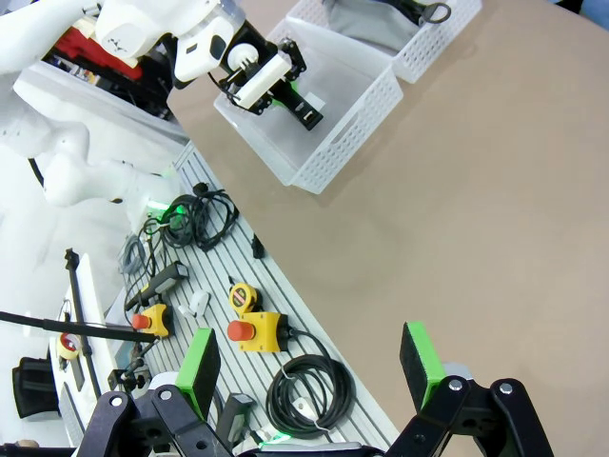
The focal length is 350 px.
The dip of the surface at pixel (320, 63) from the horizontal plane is 1 deg.
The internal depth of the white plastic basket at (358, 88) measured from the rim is 7.3 centimetres.
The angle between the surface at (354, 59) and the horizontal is 80 deg.
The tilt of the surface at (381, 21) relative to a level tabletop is 85 deg.
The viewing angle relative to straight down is 39 deg.
